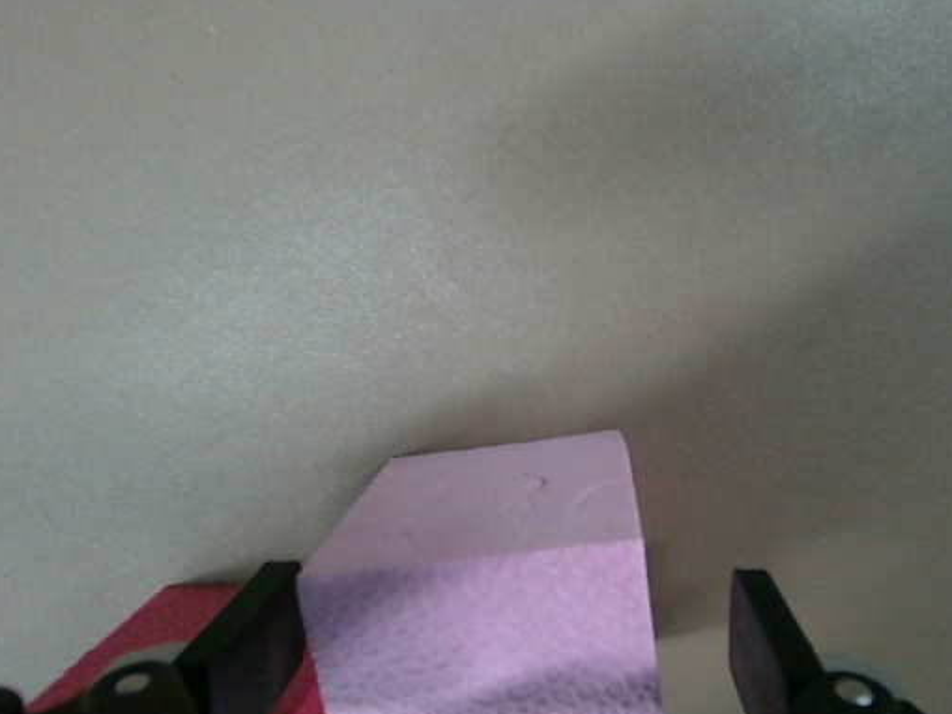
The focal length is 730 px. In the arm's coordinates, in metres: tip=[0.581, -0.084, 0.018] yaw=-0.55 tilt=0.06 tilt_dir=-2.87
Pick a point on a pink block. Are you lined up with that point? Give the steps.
Pink block: at (476, 599)
Spot straight below the gripper: (517, 605)
Gap right in the picture ≈ -0.002 m
Gap up in the picture ≈ 0.022 m
Picture right, in the arm's axes = (cos(yaw), sin(yaw)) = (cos(-0.55), sin(-0.55)) = (0.853, -0.523)
Picture up, in the arm's axes = (-sin(yaw), cos(yaw)) = (0.523, 0.853)
Move = gap right * picture right + gap up * picture up = -0.002 * (0.853, -0.523) + 0.022 * (0.523, 0.853) = (0.010, 0.020) m
New position = tip + move = (0.581, -0.084) + (0.010, 0.020) = (0.591, -0.064) m
Distance to move = sqrt(0.010^2 + 0.020^2) = 0.022 m
Lined up (within 0.02 m)? 0.022 >= 0.02, so no
